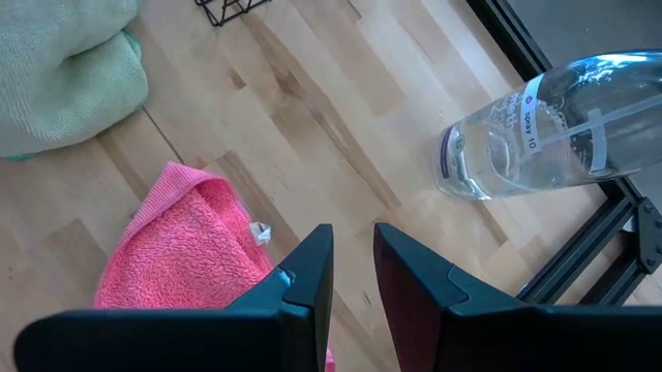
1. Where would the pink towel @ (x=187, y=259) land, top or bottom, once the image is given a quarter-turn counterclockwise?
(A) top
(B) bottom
B
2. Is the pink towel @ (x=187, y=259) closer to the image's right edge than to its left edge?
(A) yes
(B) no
B
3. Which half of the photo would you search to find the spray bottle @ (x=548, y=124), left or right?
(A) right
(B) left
A
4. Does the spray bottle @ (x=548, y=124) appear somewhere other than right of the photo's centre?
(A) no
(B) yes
A
